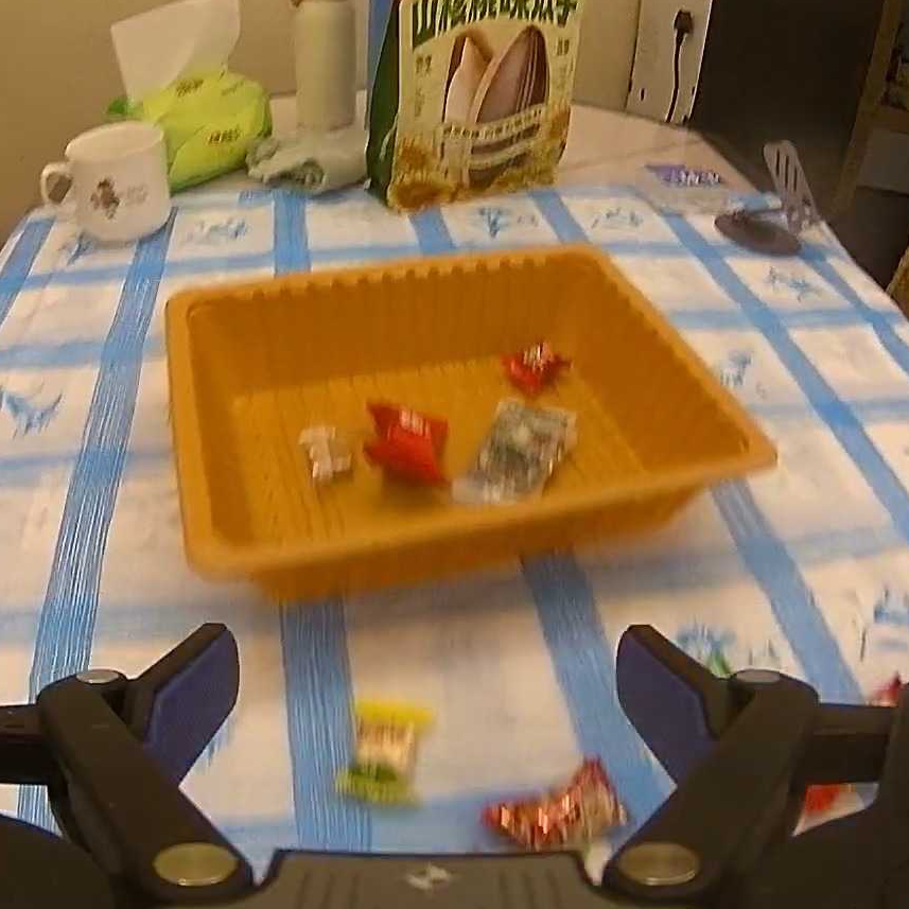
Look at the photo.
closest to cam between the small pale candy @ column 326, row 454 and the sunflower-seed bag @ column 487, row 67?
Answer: the small pale candy
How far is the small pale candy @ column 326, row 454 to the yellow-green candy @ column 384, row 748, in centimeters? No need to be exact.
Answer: 17 centimeters
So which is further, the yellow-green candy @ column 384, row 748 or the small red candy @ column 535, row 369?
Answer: the small red candy
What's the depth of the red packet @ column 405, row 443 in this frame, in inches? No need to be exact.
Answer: 16 inches
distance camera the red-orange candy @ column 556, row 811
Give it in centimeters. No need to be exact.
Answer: 28 centimeters
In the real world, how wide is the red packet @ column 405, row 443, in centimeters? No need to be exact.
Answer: 4 centimeters
